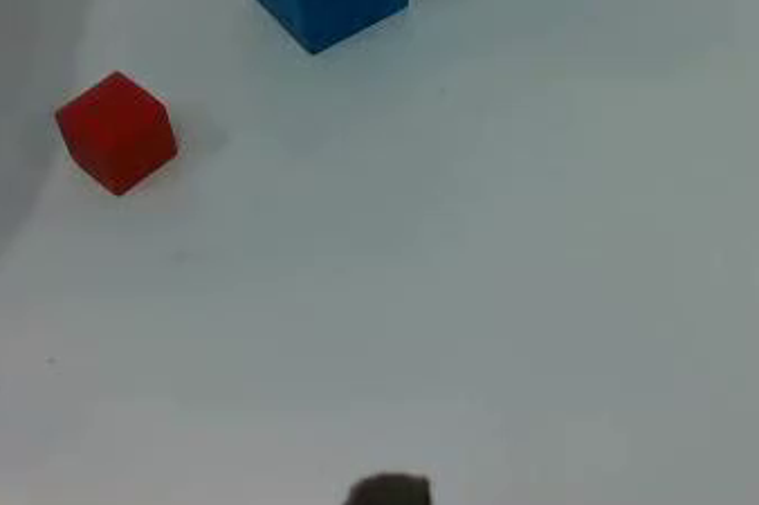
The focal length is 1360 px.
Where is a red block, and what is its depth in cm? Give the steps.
Position in the image: (117, 131)
Opposite edges: (89, 90), (149, 174)
Apparent size = sqrt((149 - 89)^2 + (174 - 90)^2) = 103 px
Real size ≈ 3.8 cm
Depth = focal length * real size / apparent size = 1360 * 3.8 / 103 = 50.2 cm
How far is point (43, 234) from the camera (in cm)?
50.2
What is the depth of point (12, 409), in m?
0.455
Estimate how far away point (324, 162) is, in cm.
52.0
